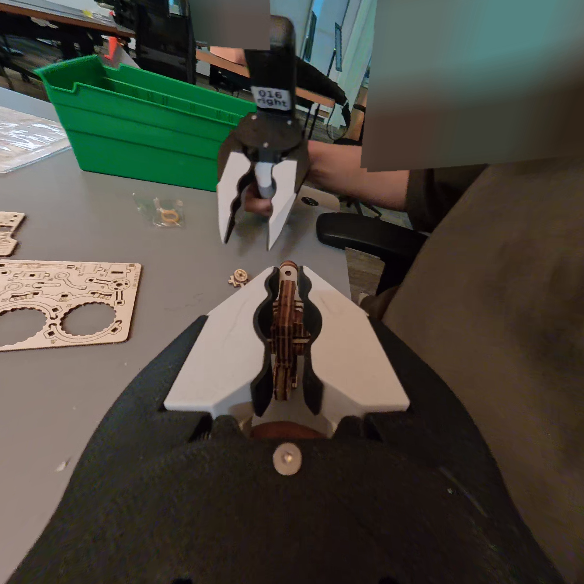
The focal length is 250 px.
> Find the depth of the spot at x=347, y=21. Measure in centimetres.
417.1 centimeters.
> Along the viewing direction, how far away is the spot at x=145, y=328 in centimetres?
19.7 centimeters.
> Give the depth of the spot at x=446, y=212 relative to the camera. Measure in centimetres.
34.1 centimeters.
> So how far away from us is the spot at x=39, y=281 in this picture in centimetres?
19.7 centimeters.
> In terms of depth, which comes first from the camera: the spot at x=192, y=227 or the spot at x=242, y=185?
The spot at x=242, y=185.
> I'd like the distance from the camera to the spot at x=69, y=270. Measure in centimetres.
21.2 centimeters.
